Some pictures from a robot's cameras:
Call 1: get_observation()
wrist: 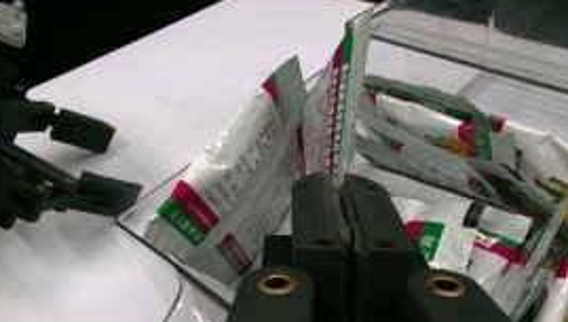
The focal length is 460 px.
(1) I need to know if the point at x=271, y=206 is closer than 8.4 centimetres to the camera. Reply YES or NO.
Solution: NO
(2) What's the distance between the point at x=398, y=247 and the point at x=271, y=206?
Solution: roughly 10.2 centimetres
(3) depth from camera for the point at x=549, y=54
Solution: roughly 34.4 centimetres
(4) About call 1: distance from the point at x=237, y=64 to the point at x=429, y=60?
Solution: roughly 27.3 centimetres
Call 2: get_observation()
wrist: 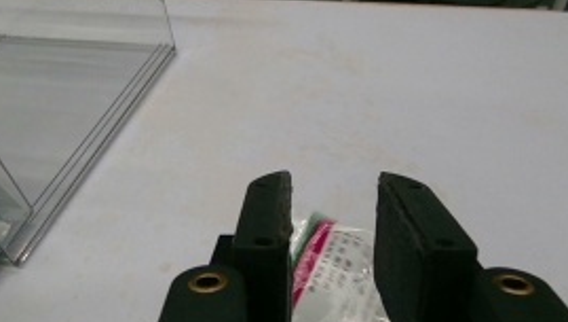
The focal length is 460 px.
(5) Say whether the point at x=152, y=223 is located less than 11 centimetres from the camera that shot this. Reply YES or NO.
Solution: NO
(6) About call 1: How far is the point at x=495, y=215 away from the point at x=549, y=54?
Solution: roughly 25.7 centimetres
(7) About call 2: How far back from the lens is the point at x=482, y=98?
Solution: roughly 27.7 centimetres
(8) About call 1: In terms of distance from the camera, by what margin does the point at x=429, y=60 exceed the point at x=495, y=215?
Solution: roughly 5.6 centimetres
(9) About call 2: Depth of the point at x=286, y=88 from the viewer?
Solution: roughly 29.5 centimetres
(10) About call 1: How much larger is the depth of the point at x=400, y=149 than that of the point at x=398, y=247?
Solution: roughly 13.5 centimetres
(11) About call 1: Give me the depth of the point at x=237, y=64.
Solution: roughly 44.8 centimetres
